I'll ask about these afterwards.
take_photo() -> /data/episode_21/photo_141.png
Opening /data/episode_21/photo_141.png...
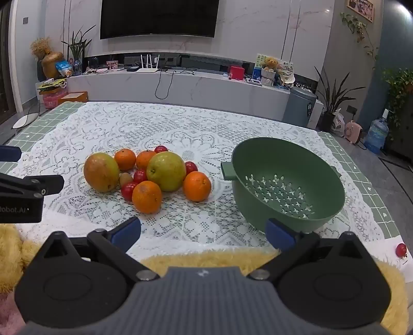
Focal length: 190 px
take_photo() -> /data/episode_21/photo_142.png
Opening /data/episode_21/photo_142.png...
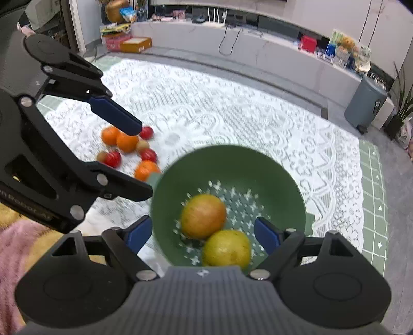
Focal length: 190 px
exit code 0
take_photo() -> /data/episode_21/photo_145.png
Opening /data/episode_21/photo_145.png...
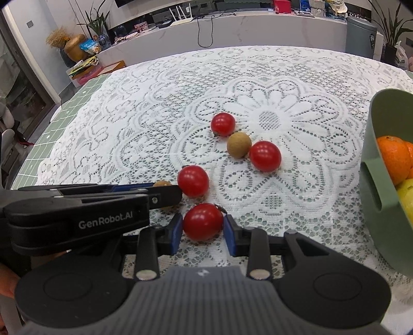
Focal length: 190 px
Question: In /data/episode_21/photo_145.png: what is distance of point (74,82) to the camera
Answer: 178.6 centimetres

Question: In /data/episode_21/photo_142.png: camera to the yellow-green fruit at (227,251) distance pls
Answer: 21.4 centimetres

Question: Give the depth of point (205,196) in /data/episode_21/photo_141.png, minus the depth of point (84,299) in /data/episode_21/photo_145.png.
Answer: 26.5 centimetres

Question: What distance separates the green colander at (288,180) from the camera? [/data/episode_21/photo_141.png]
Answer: 36.7 centimetres

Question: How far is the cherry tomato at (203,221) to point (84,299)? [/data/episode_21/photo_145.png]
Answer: 9.8 centimetres

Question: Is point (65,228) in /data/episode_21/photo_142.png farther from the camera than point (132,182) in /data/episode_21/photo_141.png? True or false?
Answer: false

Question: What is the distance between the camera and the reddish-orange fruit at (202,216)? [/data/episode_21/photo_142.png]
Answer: 24.0 centimetres

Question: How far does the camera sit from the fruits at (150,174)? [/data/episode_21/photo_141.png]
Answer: 28.8 centimetres

